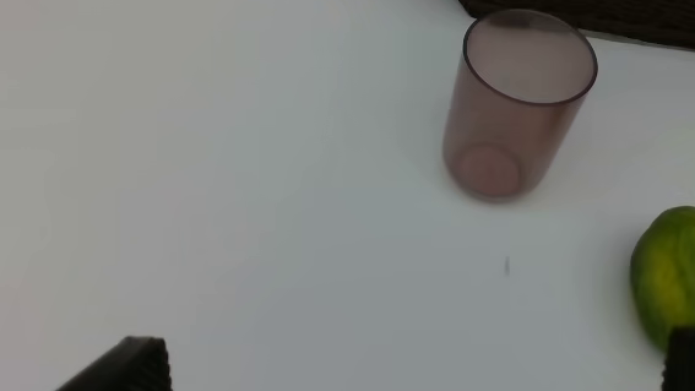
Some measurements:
- To push the mauve cup off the nearer of the photo's left and right edges, which side of it do I poke, right or left?
- left
- If you guide a person sharing the camera's view toward the mauve cup by clock directions, with 12 straight ahead, is it closer to 3 o'clock or 9 o'clock?
- 3 o'clock
